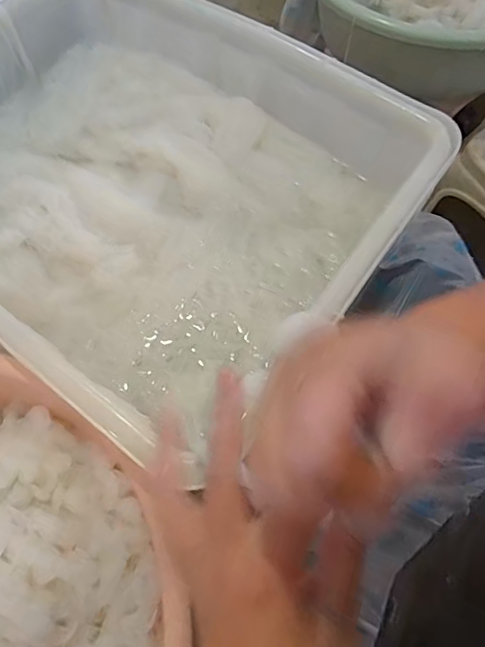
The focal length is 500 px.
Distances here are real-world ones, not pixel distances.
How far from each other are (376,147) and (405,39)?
228 millimetres

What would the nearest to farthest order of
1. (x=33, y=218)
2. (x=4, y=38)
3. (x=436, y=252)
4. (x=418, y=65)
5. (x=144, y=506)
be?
(x=144, y=506) → (x=436, y=252) → (x=33, y=218) → (x=4, y=38) → (x=418, y=65)

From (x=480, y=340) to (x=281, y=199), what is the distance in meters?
0.419

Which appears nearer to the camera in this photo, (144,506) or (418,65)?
(144,506)

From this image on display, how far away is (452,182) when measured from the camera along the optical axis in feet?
2.781

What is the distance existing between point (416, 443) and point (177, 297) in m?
0.457

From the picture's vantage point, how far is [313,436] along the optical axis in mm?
173

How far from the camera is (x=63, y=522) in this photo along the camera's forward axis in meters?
0.437

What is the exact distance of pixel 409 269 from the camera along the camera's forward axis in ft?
1.712

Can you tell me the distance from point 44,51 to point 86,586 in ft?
2.458

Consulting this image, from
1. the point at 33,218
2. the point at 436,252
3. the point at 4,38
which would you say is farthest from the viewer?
the point at 4,38

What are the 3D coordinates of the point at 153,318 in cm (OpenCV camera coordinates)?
(-10.5, -1.0, 58.0)

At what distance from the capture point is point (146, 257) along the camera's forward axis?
0.609 m

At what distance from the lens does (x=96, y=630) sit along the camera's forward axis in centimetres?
42.0

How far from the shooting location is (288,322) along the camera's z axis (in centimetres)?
48.0

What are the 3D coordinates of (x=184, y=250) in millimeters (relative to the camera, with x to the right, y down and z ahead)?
(-74, -95, 618)

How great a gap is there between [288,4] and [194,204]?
1.859 feet

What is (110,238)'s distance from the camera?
612 mm

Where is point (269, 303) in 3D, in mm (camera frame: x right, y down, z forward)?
(30, -28, 603)

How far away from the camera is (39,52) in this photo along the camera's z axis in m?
0.733

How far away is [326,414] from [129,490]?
34.1 cm

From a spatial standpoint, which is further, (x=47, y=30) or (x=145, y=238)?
(x=47, y=30)

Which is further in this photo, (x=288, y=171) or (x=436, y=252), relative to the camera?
(x=288, y=171)
